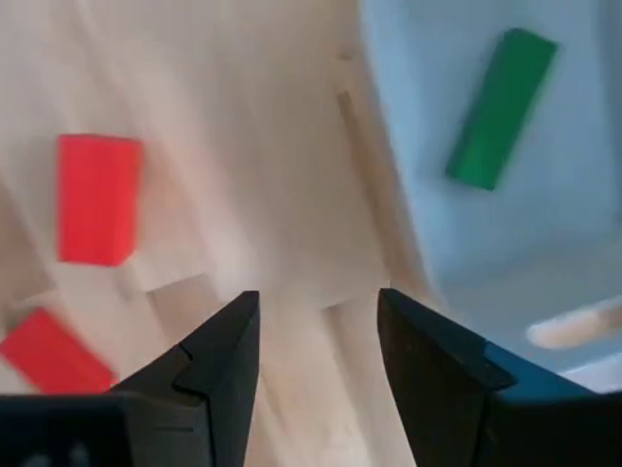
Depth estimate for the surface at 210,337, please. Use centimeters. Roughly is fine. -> About 8 centimeters.
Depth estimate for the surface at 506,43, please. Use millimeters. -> The depth is 212 millimeters.
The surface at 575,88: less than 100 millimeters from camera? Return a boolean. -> False
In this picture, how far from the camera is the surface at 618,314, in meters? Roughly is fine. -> It's roughly 0.27 meters from the lens.
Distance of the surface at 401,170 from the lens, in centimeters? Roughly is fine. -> It's about 23 centimeters away.
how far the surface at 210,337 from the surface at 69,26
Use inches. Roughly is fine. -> approx 8 inches
